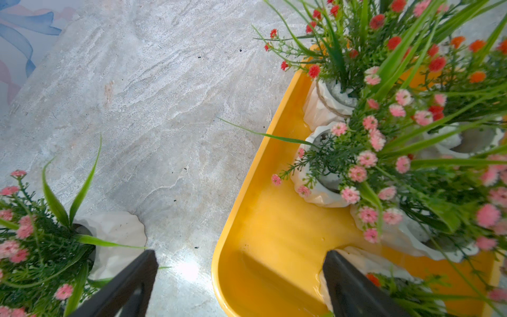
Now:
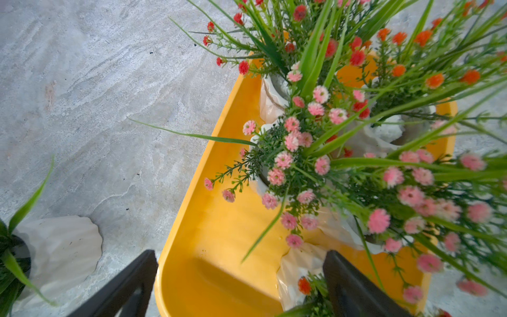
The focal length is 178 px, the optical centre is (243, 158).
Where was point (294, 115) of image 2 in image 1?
[370, 115]
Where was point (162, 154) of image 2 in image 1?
[208, 151]
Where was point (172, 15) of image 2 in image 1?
[219, 22]
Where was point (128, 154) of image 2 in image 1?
[177, 150]
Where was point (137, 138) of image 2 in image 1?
[185, 135]
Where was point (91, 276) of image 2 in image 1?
hidden
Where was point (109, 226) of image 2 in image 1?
[158, 215]
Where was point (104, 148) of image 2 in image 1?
[155, 143]
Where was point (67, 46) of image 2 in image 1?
[125, 50]
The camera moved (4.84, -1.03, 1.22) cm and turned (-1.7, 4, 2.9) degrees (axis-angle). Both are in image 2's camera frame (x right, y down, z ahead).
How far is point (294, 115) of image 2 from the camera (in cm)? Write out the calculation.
Match in image 1: (370, 115)
Lens distortion: small
With the camera's turn undone = (370, 115) rotated by (1.7, -4, -2.9) degrees = (351, 106)
Parallax in x = 351 - 294 = 57 px
Pixels from centre = 351 - 243 = 108 px
Depth = (focal length * move right - pixels from centre * move ahead) / parallax = (178 * 4.84 - 108 * 1.22) / 57 = (861.52 - 131.76) / 57 = 729.76 / 57 = 12.8 cm
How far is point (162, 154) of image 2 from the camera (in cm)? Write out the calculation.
Match in image 1: (208, 151)
Lens distortion: small
With the camera's turn undone = (208, 151) rotated by (1.7, -4, -2.9) degrees = (194, 148)
Parallax in x = 194 - 162 = 32 px
Pixels from centre = 194 - 243 = -49 px
Depth = (focal length * move right - pixels from centre * move ahead) / parallax = (178 * 4.84 - (-49) * 1.22) / 32 = (861.52 - (-59.78)) / 32 = 921.3 / 32 = 28.8 cm
